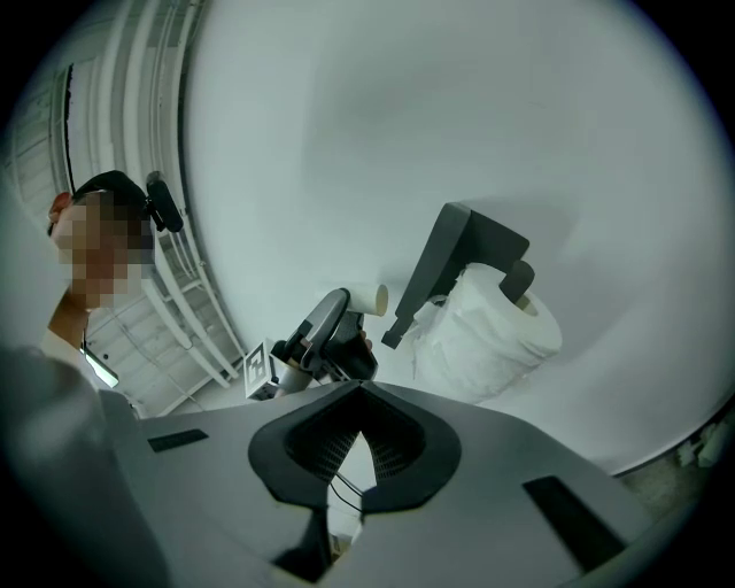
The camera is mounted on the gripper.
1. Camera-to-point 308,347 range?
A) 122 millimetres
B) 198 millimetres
B
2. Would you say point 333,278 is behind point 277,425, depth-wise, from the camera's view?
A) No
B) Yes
B
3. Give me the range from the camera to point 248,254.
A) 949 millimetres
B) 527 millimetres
B
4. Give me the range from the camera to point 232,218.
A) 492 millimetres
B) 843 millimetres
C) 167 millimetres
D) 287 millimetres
A
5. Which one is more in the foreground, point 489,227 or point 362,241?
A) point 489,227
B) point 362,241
A
